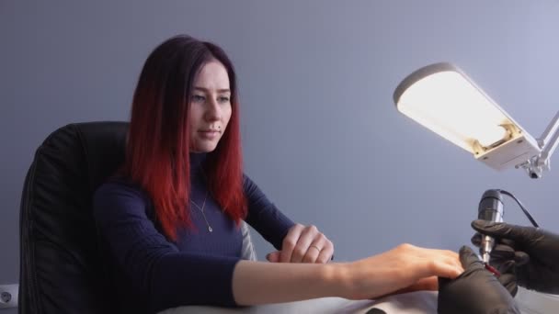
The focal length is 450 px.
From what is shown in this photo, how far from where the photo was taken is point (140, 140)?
3.16 ft

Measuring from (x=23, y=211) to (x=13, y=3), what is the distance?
0.68 metres

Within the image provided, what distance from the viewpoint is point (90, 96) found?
1.33 meters

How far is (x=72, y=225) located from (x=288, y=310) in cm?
50

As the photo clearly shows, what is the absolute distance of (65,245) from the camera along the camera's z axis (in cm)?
87

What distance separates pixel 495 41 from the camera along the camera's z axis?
1.73 meters

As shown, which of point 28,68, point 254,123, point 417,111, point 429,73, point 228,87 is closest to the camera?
point 429,73

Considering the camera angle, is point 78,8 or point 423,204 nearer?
point 78,8

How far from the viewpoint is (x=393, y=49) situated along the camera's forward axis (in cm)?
162

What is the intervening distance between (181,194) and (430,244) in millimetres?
1105

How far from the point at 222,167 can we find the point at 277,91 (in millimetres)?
462

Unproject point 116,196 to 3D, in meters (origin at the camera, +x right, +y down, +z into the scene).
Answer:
(-0.31, 0.08, 0.86)

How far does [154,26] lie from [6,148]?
55 centimetres

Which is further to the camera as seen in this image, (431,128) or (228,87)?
(228,87)

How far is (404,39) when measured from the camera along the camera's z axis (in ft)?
5.35

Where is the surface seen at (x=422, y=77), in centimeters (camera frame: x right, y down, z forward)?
(21, -12, 65)

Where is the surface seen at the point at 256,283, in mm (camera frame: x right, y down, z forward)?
(-34, 183, 651)

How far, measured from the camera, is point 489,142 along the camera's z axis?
0.79 m

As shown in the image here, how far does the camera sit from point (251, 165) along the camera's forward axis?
4.90 ft

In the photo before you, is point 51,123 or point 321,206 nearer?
point 51,123

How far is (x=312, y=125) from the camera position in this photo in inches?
60.7

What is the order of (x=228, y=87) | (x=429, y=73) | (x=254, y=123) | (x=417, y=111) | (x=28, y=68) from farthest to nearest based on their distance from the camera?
1. (x=254, y=123)
2. (x=28, y=68)
3. (x=228, y=87)
4. (x=417, y=111)
5. (x=429, y=73)

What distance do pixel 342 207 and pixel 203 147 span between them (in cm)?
74
